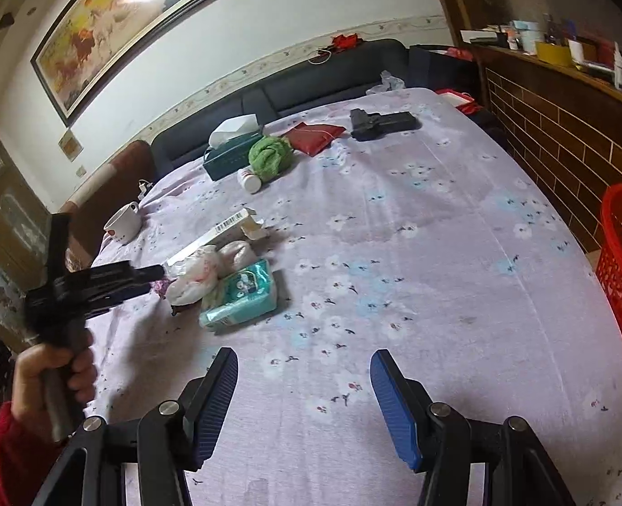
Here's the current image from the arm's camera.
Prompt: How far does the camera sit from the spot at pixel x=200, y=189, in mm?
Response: That's 566 millimeters.

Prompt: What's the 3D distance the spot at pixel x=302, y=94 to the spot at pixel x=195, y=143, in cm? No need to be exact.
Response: 75 centimeters

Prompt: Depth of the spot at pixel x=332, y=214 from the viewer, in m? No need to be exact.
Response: The camera is 0.32 meters from the spot at pixel x=332, y=214.

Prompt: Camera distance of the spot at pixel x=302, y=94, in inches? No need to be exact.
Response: I'd estimate 53 inches.

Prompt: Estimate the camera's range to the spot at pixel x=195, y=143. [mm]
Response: Around 1601 millimeters.

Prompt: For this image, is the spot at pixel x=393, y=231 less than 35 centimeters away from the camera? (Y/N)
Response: Y.

